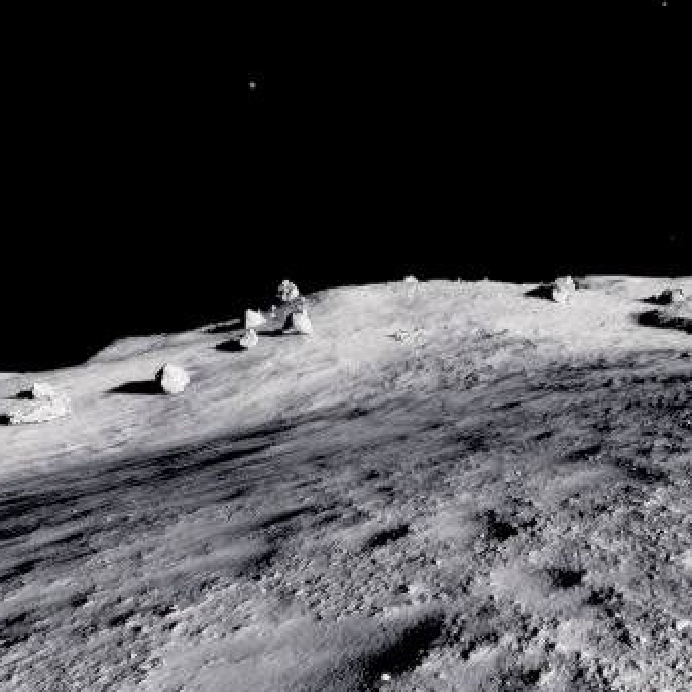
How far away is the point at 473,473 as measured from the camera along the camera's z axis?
8255 mm

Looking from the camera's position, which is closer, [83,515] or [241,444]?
[83,515]

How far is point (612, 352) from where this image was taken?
39336 mm

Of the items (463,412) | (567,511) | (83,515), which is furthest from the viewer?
(463,412)

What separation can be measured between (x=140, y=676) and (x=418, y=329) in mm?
61040

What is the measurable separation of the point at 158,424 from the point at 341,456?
3044 cm

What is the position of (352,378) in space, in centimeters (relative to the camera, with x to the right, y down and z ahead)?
(53, 252, 4552)

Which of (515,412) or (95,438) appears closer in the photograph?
(515,412)

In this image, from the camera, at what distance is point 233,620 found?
4239 millimetres

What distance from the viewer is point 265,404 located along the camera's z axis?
41.9 m

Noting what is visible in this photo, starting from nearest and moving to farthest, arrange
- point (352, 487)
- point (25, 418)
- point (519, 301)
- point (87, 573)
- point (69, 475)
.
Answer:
point (87, 573) < point (352, 487) < point (69, 475) < point (25, 418) < point (519, 301)

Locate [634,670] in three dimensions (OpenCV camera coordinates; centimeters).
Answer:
(139, 157, 285)

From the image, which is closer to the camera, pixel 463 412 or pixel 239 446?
pixel 463 412

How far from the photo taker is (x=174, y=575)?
5561 mm

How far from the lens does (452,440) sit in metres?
12.3

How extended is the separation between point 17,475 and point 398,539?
3109 centimetres

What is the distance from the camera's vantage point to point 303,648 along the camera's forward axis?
11.9 feet

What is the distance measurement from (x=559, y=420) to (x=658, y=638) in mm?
9931

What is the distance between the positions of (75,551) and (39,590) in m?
1.52

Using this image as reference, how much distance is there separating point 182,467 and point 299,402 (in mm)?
22942

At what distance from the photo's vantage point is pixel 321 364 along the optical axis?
52271 millimetres

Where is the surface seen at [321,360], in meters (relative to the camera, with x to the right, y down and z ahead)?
(-1.86, 1.48, 53.73)

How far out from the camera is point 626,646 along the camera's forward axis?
308 centimetres
